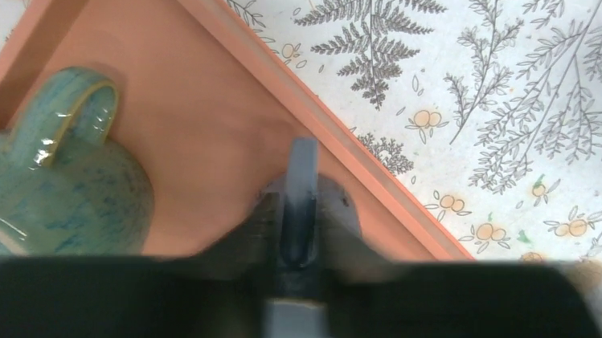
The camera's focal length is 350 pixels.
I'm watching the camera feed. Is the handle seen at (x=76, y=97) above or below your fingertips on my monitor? The handle seen at (x=76, y=97) appears above the fingertips in the shot.
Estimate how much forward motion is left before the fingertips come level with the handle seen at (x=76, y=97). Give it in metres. Still 0.035 metres.
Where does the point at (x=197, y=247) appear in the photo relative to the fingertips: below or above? The point at (x=197, y=247) appears below the fingertips in the photo.
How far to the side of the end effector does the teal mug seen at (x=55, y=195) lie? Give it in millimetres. Maybe 99 millimetres left.
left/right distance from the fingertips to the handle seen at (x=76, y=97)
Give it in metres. Just about 0.096 metres left.
